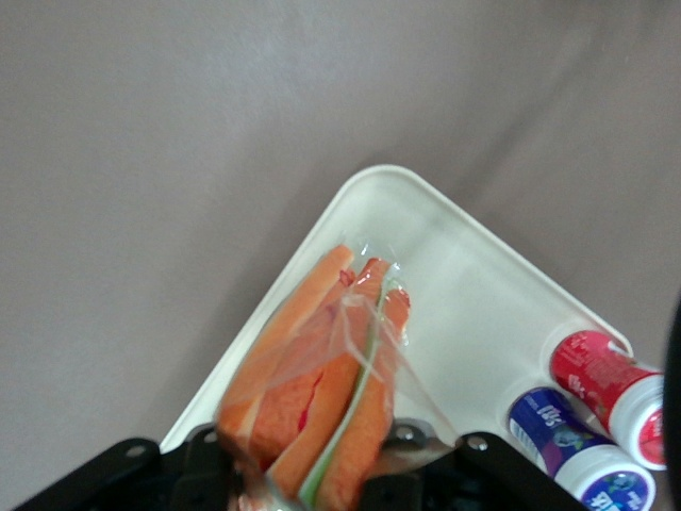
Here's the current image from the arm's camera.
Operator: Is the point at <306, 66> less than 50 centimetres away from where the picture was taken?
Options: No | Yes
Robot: Yes
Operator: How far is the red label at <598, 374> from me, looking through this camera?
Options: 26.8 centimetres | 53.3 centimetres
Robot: 26.8 centimetres
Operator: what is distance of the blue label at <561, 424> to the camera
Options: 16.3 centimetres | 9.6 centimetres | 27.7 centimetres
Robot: 27.7 centimetres
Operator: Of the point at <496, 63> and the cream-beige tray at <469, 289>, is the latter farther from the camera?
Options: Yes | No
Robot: Yes
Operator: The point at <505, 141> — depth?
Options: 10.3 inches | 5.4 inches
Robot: 10.3 inches
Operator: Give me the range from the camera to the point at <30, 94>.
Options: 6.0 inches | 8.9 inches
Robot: 8.9 inches
